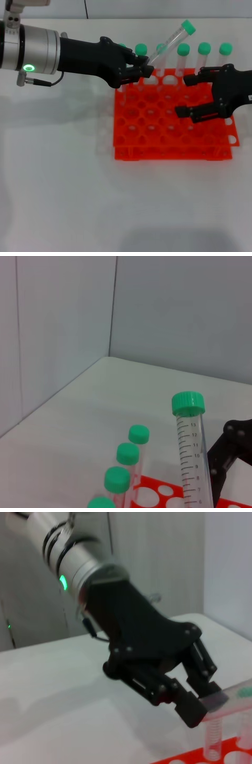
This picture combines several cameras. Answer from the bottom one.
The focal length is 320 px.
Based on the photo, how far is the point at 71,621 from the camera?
1.532 meters

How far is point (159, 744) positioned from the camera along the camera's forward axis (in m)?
0.396

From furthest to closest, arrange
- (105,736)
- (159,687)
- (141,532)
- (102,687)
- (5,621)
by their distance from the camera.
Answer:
1. (5,621)
2. (141,532)
3. (102,687)
4. (105,736)
5. (159,687)

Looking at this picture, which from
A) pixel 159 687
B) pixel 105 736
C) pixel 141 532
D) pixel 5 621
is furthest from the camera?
pixel 5 621

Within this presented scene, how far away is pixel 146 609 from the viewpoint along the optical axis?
0.279 metres

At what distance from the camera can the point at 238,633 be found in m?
0.683

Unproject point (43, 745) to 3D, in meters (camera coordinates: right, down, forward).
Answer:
(-0.106, 0.138, 0.410)

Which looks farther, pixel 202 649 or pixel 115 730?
pixel 115 730

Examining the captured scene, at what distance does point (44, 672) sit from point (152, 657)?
1.216ft

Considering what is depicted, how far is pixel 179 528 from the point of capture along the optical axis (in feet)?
2.900

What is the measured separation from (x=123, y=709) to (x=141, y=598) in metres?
0.227

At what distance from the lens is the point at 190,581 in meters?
0.907

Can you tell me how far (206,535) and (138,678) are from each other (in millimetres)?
540

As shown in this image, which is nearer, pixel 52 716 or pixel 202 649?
pixel 202 649

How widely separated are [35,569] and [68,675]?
0.966 m

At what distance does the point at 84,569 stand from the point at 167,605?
805mm

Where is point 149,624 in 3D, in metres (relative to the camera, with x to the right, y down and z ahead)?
(0.020, -0.011, 0.270)

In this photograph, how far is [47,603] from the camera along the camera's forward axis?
147.3 cm

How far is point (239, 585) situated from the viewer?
2.091 feet

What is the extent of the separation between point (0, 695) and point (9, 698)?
0.022 metres

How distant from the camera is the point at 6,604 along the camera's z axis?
4.687ft

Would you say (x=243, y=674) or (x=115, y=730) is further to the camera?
(x=243, y=674)

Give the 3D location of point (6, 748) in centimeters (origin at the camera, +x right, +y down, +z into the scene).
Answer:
(-15.5, 14.2, 40.9)
